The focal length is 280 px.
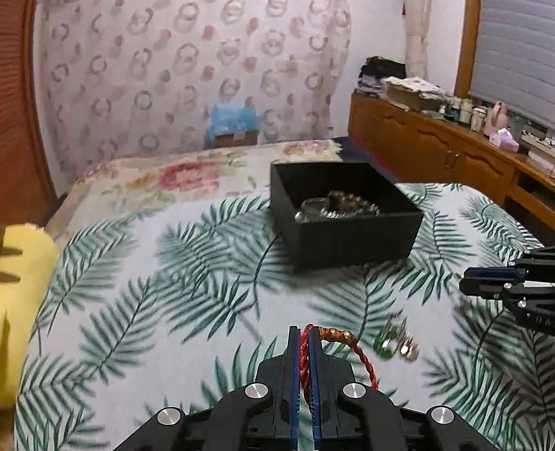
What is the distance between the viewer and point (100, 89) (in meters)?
1.54

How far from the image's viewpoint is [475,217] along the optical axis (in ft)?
1.18

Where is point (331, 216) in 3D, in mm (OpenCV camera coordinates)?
(54, -9, 282)

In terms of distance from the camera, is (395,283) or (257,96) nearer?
(395,283)

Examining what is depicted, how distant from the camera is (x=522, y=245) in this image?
1.002 feet

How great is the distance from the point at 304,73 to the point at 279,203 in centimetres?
203.2

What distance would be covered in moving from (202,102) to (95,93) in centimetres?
82.3

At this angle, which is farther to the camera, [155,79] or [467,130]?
[155,79]

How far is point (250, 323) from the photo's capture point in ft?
0.68

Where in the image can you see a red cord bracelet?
(362,359)

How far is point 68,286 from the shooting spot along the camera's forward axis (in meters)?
0.23

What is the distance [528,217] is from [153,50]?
2.46 meters

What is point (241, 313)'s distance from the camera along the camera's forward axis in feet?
0.71

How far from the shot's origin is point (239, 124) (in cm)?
196.2

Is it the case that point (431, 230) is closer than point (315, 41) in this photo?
Yes

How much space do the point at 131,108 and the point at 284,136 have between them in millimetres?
1201

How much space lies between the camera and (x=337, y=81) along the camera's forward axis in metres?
2.04

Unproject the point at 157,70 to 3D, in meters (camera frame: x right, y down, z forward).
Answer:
(-0.848, -1.107, 1.635)
